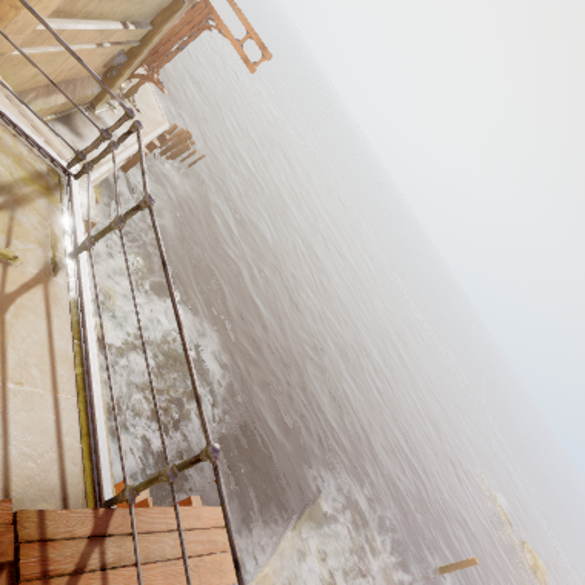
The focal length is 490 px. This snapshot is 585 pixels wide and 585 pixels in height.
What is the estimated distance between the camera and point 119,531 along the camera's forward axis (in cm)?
326

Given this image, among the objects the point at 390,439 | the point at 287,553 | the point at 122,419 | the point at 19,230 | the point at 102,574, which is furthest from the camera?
the point at 390,439

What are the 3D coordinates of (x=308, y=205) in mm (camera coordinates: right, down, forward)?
(1830, -10927, 61159)

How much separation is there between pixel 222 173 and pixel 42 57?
1026 inches

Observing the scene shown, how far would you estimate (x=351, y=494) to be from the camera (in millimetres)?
26882

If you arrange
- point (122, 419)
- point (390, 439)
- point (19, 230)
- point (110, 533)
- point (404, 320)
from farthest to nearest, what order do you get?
point (404, 320), point (390, 439), point (122, 419), point (19, 230), point (110, 533)

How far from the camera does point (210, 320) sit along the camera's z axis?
2317cm

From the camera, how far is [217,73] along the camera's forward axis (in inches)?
2219

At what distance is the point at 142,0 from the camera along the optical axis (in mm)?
14039

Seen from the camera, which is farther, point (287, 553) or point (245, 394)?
point (245, 394)

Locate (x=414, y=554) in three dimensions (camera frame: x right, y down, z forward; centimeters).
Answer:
(713, 1548, 3027)

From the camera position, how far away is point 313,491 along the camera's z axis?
76.4ft

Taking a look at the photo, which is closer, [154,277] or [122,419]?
[122,419]

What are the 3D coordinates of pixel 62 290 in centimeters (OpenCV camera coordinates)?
(-198, -3, 411)

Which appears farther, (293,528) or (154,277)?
(154,277)

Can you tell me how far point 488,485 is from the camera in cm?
6082

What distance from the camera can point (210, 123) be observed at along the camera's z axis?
1640 inches

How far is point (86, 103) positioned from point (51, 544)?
60.9ft

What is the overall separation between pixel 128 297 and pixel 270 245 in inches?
834

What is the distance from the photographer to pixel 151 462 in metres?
14.7

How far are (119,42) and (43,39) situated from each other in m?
5.47

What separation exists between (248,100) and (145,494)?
217ft

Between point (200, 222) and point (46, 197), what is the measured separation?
24.3 metres
